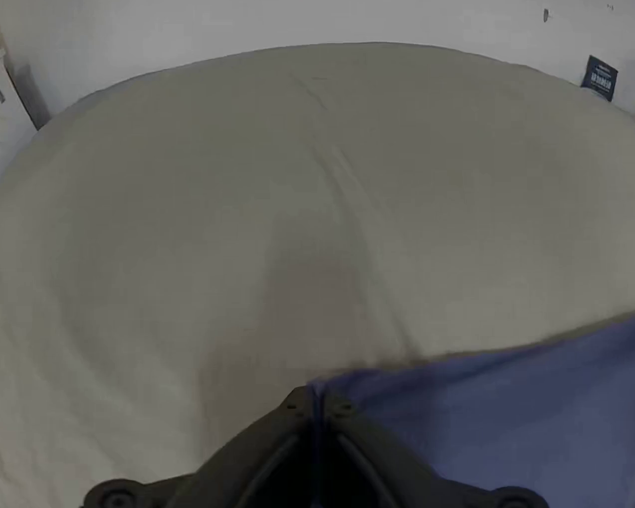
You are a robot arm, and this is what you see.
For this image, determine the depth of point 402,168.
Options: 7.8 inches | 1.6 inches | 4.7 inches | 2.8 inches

7.8 inches

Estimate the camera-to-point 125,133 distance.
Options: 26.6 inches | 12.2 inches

12.2 inches

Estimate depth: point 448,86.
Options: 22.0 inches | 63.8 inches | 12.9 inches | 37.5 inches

12.9 inches

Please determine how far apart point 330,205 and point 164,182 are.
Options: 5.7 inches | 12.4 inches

5.7 inches

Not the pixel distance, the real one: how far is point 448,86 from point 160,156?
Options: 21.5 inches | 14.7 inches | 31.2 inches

14.7 inches

